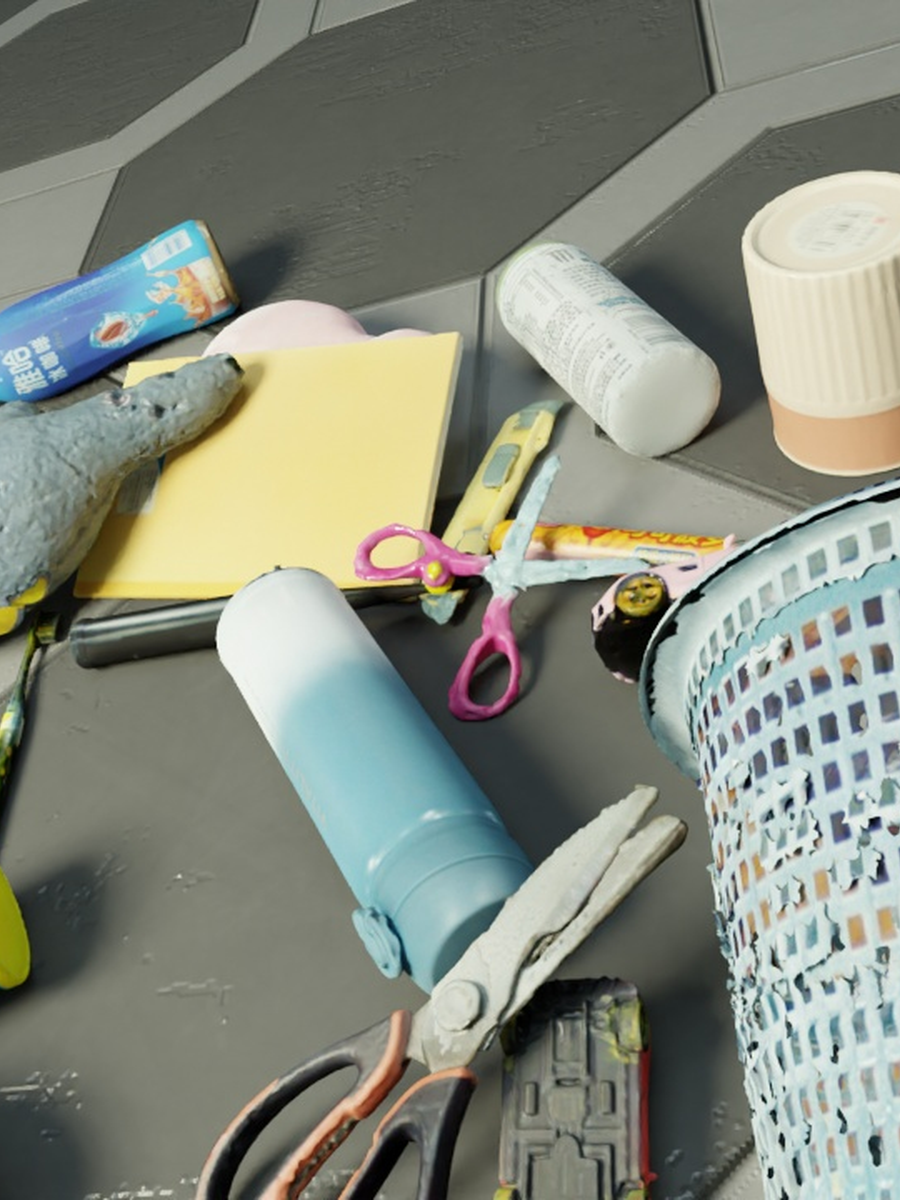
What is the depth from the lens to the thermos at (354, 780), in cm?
61.7
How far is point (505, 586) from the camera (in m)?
0.671
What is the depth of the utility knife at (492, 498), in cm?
75.2
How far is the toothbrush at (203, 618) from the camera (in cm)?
73.9
